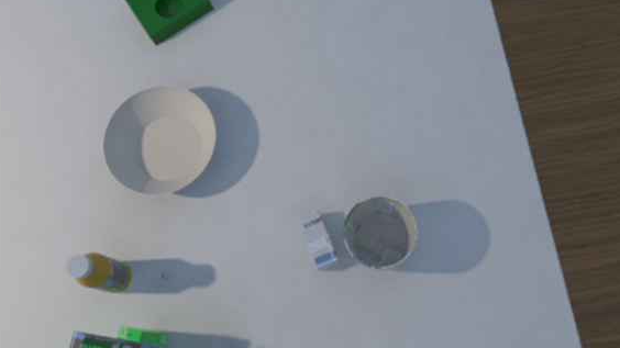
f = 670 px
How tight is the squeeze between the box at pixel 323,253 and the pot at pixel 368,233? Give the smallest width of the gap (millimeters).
21
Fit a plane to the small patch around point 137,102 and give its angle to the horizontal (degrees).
58
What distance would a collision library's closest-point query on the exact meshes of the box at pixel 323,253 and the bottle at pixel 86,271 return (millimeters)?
266
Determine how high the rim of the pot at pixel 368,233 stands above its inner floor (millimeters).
72
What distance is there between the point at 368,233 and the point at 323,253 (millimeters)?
77
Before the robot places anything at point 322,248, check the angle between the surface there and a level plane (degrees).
0
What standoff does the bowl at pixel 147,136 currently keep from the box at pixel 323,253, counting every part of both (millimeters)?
158
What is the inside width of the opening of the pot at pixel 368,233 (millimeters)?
98
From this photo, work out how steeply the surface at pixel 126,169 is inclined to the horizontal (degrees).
51
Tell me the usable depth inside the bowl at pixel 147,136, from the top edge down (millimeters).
46
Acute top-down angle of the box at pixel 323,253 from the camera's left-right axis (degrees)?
68
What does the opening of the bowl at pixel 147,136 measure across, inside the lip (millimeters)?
174
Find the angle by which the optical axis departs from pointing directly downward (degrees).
17
